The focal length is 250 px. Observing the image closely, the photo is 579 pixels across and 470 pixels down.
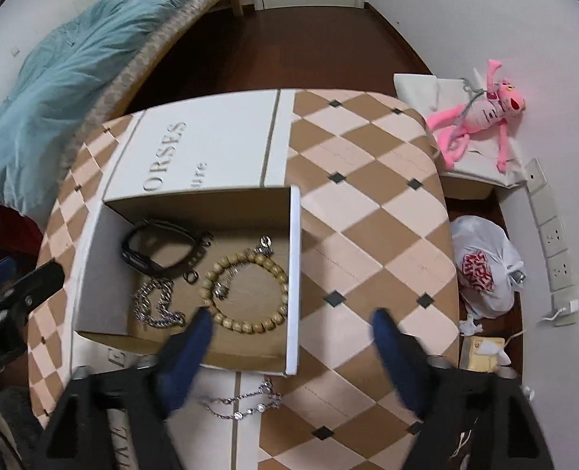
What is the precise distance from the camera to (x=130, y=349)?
13.9 cm

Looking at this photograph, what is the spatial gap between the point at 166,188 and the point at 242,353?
0.199 m

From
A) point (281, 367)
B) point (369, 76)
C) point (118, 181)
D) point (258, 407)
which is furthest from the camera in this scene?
point (369, 76)

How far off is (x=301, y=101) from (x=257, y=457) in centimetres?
40.1

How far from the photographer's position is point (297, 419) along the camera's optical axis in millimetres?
169

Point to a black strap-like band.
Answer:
(151, 249)

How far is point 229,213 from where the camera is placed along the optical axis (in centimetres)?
20.4

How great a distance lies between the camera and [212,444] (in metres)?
0.161

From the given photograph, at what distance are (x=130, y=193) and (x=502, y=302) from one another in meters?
0.800

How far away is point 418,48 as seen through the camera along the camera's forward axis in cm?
92.2

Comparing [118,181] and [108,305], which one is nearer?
[108,305]

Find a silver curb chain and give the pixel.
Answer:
[155,306]

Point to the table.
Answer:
(375, 220)

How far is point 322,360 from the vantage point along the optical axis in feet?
0.613

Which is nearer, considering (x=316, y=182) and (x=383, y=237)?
(x=383, y=237)

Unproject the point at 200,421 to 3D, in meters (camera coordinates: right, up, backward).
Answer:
(-0.082, -0.168, -0.170)

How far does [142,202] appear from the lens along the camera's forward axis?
187mm

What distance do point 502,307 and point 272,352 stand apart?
2.106 feet

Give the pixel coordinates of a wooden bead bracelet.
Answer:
(244, 289)

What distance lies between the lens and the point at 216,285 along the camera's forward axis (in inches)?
8.44

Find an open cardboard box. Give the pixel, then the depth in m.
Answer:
(293,277), 0.143 m

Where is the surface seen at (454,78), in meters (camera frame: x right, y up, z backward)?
(0.672, 0.656, -0.716)
